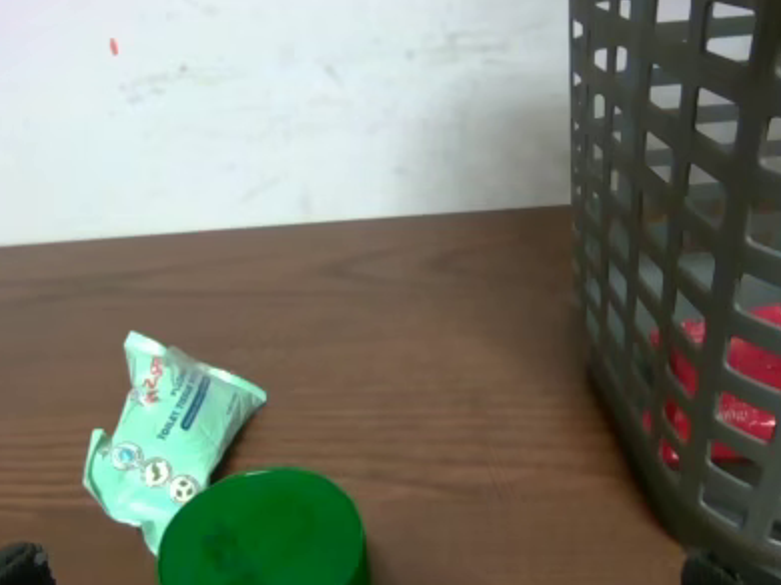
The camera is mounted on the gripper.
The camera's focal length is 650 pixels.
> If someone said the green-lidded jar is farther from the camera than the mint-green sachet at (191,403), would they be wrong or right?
Wrong.
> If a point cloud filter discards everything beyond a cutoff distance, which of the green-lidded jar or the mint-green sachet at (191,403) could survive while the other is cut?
The green-lidded jar.
